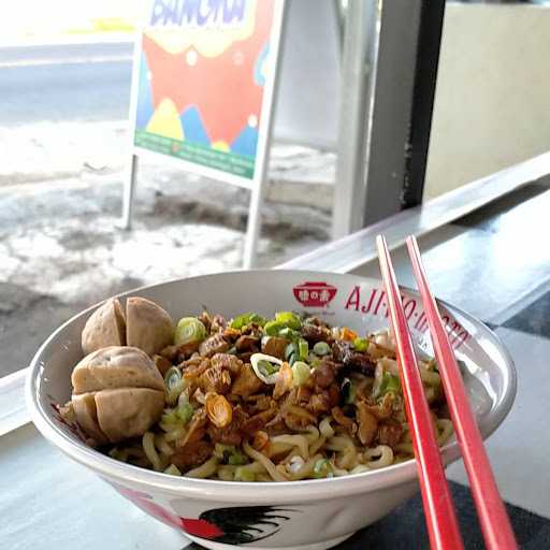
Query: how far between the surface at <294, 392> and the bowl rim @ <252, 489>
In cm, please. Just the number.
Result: 7.5
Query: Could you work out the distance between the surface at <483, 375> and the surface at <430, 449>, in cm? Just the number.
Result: 11.7
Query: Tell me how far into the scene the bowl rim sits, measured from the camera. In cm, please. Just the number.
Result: 48.3
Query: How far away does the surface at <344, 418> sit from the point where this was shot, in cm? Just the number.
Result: 55.6
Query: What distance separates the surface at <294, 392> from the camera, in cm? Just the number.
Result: 55.0
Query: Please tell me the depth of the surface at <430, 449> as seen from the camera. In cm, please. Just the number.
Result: 46.9
